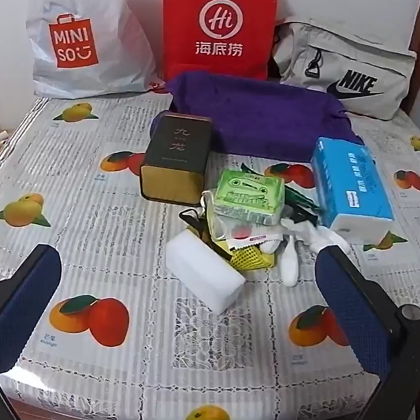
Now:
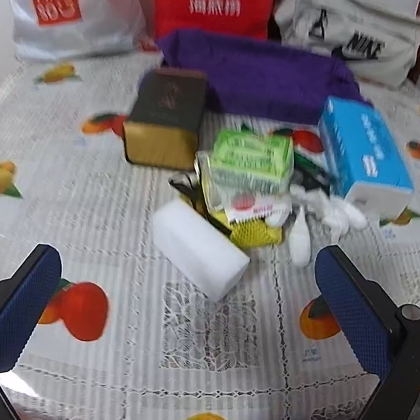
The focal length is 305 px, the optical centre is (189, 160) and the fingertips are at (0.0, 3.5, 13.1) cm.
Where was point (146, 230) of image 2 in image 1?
[160, 255]
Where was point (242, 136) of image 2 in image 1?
[241, 177]
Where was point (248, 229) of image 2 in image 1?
[245, 255]
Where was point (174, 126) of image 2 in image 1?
[183, 168]
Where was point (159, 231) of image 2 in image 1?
[171, 257]
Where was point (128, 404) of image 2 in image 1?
[145, 398]
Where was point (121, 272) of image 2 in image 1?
[139, 290]
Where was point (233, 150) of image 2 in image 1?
[233, 189]
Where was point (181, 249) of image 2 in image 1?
[189, 271]
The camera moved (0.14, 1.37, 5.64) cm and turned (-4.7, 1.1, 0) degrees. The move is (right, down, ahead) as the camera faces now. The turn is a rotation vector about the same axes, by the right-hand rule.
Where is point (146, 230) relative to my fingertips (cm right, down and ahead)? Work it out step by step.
In image 1: (160, 255)
Lens distortion: small
Without the rotation = (160, 255) rotated by (4.7, -1.1, 0) degrees = (155, 228)
Shift in x = 155 - 146 = 9 px, too small to triangulate
Estimated depth ≈ 28.3 cm
Right of the camera ≈ -4.1 cm
Down from the camera ≈ 6.6 cm
From the fingertips = (right, down, depth) - fingertips = (-4.1, 6.6, 28.3) - (0.0, 3.5, 13.1) = (-4.1, 3.1, 15.2) cm
Would closing now pinch that exact spot? no
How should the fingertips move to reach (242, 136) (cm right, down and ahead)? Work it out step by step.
In image 1: (241, 177)
Lens distortion: small
Without the rotation = (241, 177) rotated by (4.7, -1.1, 0) degrees = (235, 152)
Shift in y = 152 - 136 = 16 px
Pixels from centre = 152 - 160 = -8 px
Depth = (focal length · move down - pixels from centre · move ahead) / shift = (305 · 1.37 - (-8) · 5.64) / 16 = (417.85 - (-45.12)) / 16 = 462.97 / 16 = 28.9 cm
Right of the camera = (x - centre x) · depth / focal length = (242 - 189) · 28.9 / 305 = 5.0 cm
Down from the camera = (y - centre y) · depth / focal length = (136 - 160) · 28.9 / 305 = -2.3 cm
From the fingertips = (right, down, depth) - fingertips = (5.0, -2.3, 28.9) - (0.0, 3.5, 13.1) = (5.0, -5.8, 15.8) cm
Would closing now pinch that exact spot? no
